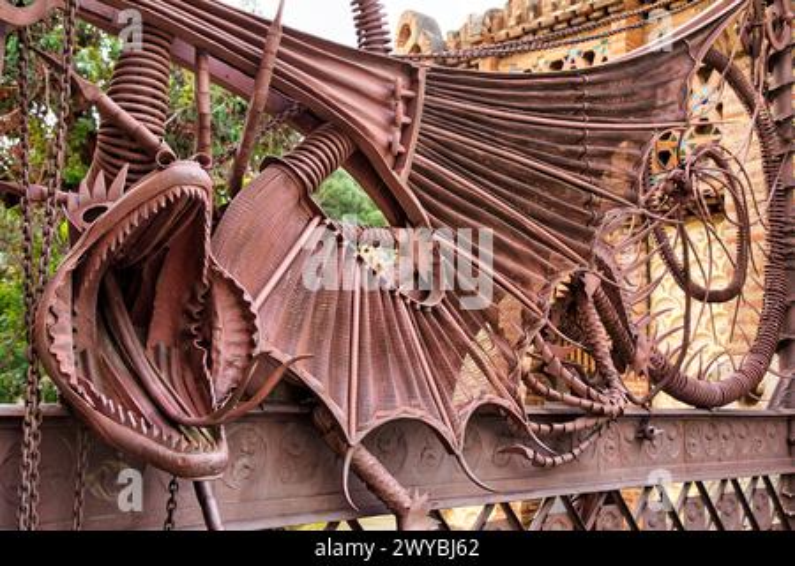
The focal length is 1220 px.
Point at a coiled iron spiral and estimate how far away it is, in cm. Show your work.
Location: (138, 103)
Endpoints: (113, 177), (156, 30)
Apparent size = sqrt((156 - 113)**2 + (177 - 30)**2) = 153 px
Physical size ~ 40.7 cm
Distance from the camera = focal length * physical size / apparent size = 1220 * 40.7 / 153 = 324.5 cm
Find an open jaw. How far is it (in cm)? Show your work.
Location: (152, 326)
Endpoints: (142, 181), (163, 467)
Apparent size = sqrt((163 - 142)**2 + (467 - 181)**2) = 287 px
Physical size ~ 72.6 cm
Distance from the camera = focal length * physical size / apparent size = 1220 * 72.6 / 287 = 308.6 cm
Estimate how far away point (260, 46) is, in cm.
344.6
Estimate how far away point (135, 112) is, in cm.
323.5
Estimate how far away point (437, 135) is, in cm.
391.3
